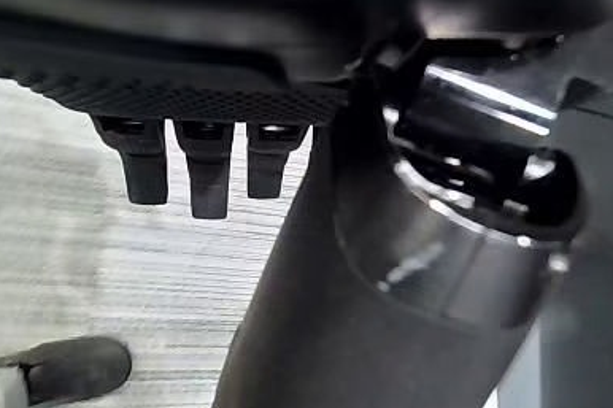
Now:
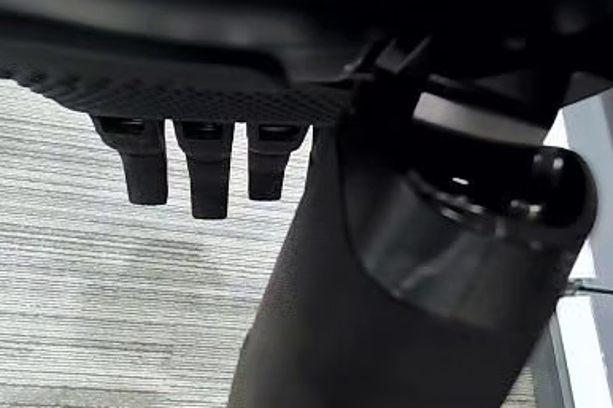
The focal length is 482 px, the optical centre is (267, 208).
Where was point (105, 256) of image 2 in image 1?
hidden
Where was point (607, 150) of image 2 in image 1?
out of view
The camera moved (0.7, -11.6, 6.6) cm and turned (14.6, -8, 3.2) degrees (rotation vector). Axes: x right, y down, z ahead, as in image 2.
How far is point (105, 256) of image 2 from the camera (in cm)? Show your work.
Match in image 1: hidden, so can't triangulate
Estimated depth ≈ 60.7 cm
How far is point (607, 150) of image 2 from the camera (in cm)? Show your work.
Match in image 1: out of view, so can't triangulate
Estimated depth ≈ 59.1 cm
